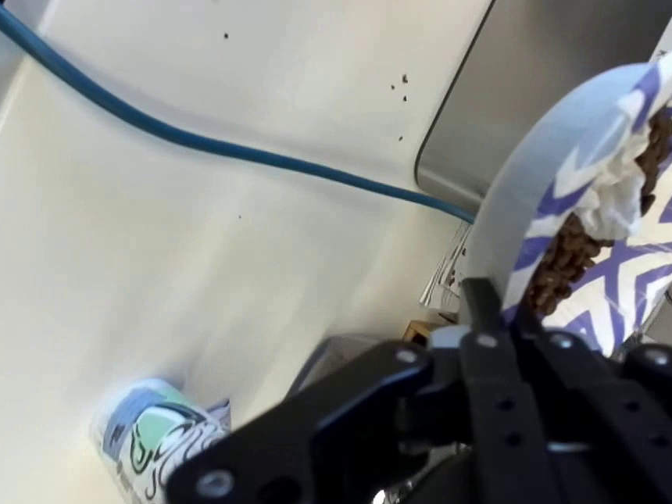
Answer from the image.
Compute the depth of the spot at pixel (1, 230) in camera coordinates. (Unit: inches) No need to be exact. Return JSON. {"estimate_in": 11}
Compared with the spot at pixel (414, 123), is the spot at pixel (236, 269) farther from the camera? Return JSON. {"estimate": false}
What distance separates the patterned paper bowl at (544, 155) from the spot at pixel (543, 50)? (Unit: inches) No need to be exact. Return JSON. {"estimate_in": 14}
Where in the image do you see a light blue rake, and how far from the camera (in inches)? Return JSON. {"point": null, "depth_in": null}
